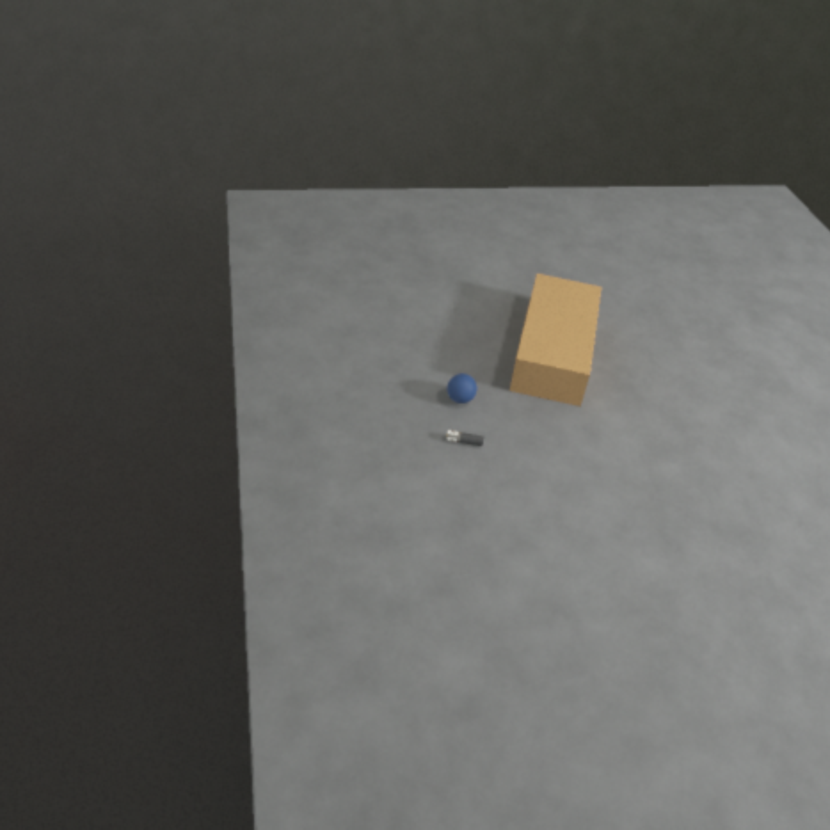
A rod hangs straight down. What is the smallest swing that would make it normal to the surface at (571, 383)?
90 deg
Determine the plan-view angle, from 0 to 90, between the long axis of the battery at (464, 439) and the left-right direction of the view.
9 deg
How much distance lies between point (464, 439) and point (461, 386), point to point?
8.2 centimetres
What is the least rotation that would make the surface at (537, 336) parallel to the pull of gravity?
90 deg
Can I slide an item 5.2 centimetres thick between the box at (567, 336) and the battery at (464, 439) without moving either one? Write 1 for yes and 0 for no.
1
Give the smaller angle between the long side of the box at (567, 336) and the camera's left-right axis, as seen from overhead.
76 deg
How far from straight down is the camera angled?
46 deg
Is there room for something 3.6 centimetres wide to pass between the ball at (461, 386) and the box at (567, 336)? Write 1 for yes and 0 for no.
1
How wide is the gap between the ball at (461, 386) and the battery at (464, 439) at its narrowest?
5.5 centimetres
